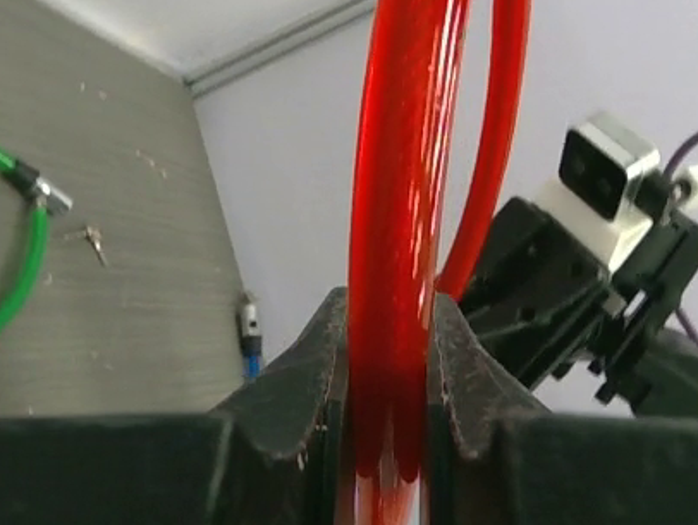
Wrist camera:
(1) Estimate how far from the lens the spot at column 265, row 277 is. Tell me briefly.
Solution: Approximately 92.8 cm.
(2) How far apart, point to point, are the spot at column 576, row 207 and the spot at column 315, row 422? Tell me briefly.
Solution: Around 29.5 cm.
(3) How much distance separates the camera from the spot at column 635, row 92? Answer in a sentence.
Solution: Its depth is about 79.0 cm.
(4) So how far away from us is the spot at column 315, row 422 in this picture? Tell me briefly.
Solution: Maybe 8.0 cm.
(5) Could you work out the distance between the spot at column 635, row 92 and the spot at column 265, row 277? Tell me briefly.
Solution: Estimated: 53.2 cm.
(6) What's the length of the vector from the spot at column 327, row 400 to the spot at column 485, row 2? Answer in a sentence.
Solution: I get 87.0 cm.
(7) In terms of depth, which comes first from the camera: the spot at column 353, row 138 or the spot at column 576, row 207? Answer in a sentence.
Solution: The spot at column 576, row 207 is nearer.
(8) Which would the camera see as farther away: the spot at column 485, row 2 or the spot at column 327, row 400? Tell me briefly.
Solution: The spot at column 485, row 2, I'd say.
